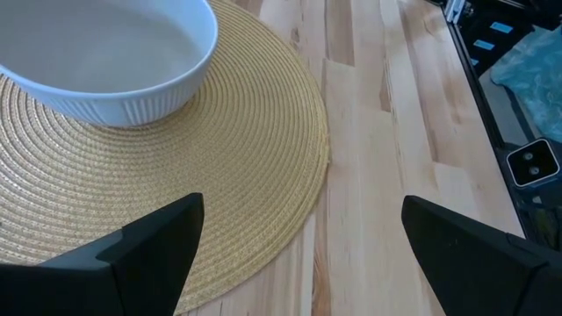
<question>Can you tell me the distance from the gripper's fingers to the bowl @ [106, 57]? No need to be exact.</question>
<answer>about 26 cm</answer>
<question>Can you tell me the distance from the gripper's fingers to the round woven yellow placemat @ [237, 149]? No need to be exact.</question>
<answer>about 16 cm</answer>
